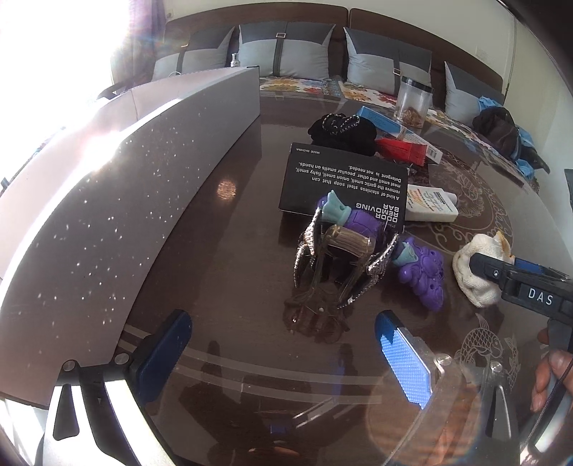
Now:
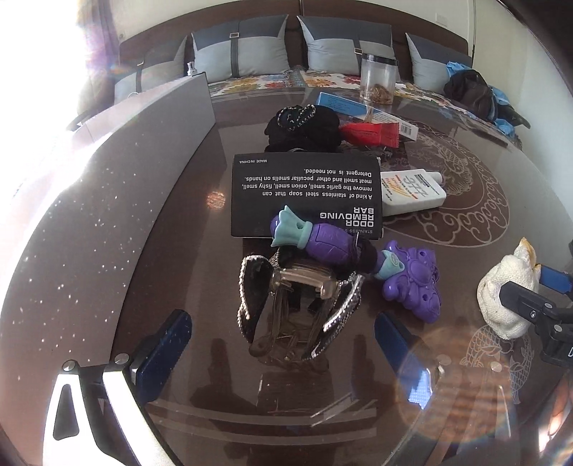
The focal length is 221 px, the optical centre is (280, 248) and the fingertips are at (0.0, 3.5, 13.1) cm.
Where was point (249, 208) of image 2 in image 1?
[299, 188]
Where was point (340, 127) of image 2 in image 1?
[376, 139]
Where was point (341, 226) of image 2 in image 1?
[373, 216]
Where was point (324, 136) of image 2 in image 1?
[362, 145]
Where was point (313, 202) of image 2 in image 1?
[352, 193]
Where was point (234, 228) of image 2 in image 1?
[283, 202]
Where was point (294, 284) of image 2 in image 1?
[332, 251]
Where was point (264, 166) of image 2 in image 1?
[316, 157]
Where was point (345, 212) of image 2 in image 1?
[376, 206]
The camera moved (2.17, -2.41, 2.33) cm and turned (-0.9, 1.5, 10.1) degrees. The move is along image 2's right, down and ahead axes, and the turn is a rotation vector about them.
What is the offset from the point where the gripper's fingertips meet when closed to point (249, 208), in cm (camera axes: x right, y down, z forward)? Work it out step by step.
Match in image 1: (299, 188)
Lens distortion: small
Corrected for the turn = (299, 188) rotated by (0.9, -1.5, -10.1) degrees = (282, 182)
Disparity in x = 282 − 249 = 33 px
Pixels from centre = 282 − 280 = 2 px
Depth = (focal length × move right − pixels from centre × move ahead) / disparity = (221 × 2.17 − 2 × 2.33) / 33 = (479.57 − 4.66) / 33 = 474.91 / 33 = 14.4 cm
Right of the camera = (x − centre x) × depth / focal length = (249 − 280) × 14.4 / 221 = -2.0 cm
Down from the camera = (y − centre y) × depth / focal length = (208 − 248) × 14.4 / 221 = -2.6 cm
Offset = (right, down, depth) − fingertips = (-2.0, -2.6, 14.4) − (0.0, 3.5, 13.1) = (-2.0, -6.1, 1.3) cm
Would the fingertips close on that exact spot? no
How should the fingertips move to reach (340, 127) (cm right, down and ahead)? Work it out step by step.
Match in image 1: (376, 139)
Lens distortion: too large to triangulate
Depth ≈ 22.0 cm
Right of the camera ≈ 6.9 cm
Down from the camera ≈ -14.0 cm
Offset = (right, down, depth) − fingertips = (6.9, -14.0, 22.0) − (0.0, 3.5, 13.1) = (6.9, -17.5, 8.9) cm
Would the fingertips close on that exact spot? no
